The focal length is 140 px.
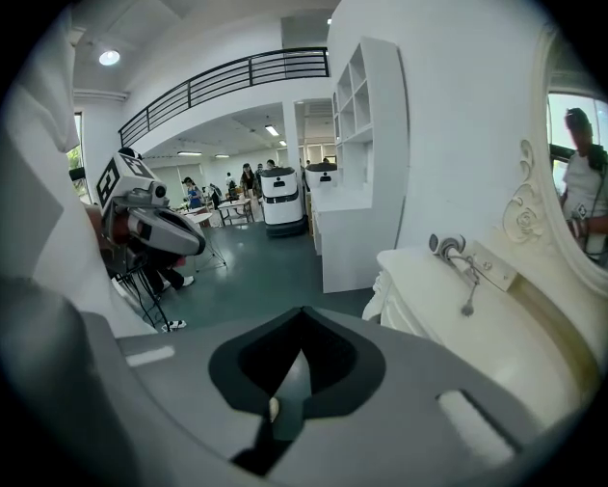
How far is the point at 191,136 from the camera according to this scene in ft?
9.74

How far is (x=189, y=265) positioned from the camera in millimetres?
1884

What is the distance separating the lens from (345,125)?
1.18m

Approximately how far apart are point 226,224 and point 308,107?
346.7 centimetres

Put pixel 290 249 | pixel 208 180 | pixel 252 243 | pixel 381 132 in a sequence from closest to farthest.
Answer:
pixel 381 132, pixel 290 249, pixel 252 243, pixel 208 180

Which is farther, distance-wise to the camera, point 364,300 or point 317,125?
point 317,125

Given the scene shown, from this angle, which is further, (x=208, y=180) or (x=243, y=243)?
(x=208, y=180)

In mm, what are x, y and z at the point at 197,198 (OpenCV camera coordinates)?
(-3069, -1286, 3523)

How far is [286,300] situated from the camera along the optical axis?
1289mm

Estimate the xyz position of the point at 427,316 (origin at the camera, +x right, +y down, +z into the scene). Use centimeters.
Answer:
(26.2, 15.8, 23.7)

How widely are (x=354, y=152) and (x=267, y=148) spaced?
3694mm

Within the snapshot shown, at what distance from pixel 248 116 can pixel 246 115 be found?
9.1 cm

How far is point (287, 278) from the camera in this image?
154.8 cm

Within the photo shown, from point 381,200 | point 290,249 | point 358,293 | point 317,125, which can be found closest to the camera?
point 381,200

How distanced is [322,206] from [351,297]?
2.712 ft

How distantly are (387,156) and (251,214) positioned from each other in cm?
329.3

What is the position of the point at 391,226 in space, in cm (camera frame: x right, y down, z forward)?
(64.7, -12.6, 97.7)

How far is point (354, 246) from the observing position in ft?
3.45

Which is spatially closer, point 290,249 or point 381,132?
point 381,132

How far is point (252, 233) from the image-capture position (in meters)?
2.71

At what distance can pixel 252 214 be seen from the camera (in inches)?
141.80

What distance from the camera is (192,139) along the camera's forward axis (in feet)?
10.60

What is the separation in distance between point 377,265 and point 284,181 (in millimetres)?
1675
